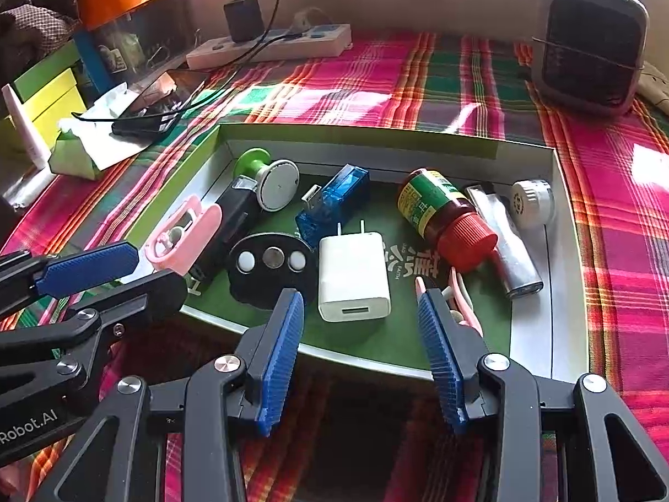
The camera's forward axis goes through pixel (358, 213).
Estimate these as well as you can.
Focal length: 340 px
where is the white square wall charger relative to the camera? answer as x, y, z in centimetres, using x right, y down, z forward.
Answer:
-0.1, 3.0, 15.6
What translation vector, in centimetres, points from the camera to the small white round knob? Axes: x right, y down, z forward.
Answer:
9.7, -0.8, 17.2
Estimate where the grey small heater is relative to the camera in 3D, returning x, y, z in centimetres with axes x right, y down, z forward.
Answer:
21.8, -15.7, 23.4
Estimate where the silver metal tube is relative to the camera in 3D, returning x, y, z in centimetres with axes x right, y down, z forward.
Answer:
8.3, 1.7, 17.2
